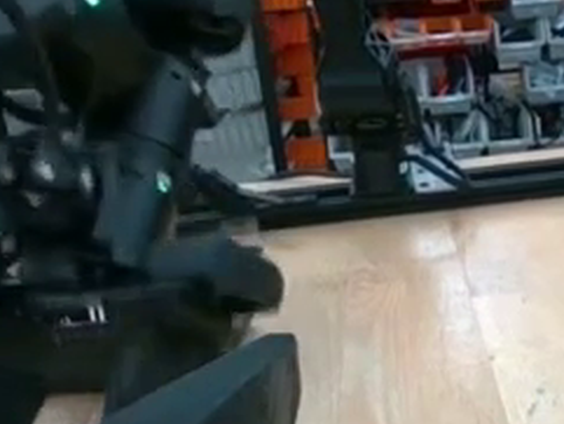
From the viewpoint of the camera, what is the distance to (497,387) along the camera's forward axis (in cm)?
42.4

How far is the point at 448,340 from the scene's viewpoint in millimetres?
487

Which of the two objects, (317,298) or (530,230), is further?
(530,230)

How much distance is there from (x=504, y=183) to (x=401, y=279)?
19.8cm

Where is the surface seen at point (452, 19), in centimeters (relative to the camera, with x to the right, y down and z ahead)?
(52.1, -58.8, 227.2)

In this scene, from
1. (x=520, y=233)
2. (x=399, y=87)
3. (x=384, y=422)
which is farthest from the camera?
(x=399, y=87)

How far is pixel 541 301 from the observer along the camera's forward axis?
516 mm

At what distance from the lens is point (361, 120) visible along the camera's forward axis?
734 millimetres

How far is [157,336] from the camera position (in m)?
0.338

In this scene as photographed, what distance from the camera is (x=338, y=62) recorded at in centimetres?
69.2

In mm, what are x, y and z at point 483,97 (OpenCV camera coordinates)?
(638, -367, 2343)

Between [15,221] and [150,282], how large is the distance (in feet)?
0.193

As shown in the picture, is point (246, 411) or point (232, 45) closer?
point (246, 411)

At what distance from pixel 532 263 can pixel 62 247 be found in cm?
37.2

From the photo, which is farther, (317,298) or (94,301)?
(317,298)

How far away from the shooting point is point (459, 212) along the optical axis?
0.728 m

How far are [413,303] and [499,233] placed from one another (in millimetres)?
150

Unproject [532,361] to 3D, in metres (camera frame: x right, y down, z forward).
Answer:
(0.152, 0.092, 0.441)

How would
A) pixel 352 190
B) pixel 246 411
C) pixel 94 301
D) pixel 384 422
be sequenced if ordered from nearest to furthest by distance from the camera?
pixel 246 411, pixel 94 301, pixel 384 422, pixel 352 190

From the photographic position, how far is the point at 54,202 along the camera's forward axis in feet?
1.105

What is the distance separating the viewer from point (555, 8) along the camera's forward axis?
212.1cm

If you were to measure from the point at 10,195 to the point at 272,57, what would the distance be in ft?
8.226

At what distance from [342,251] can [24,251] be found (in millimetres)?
361
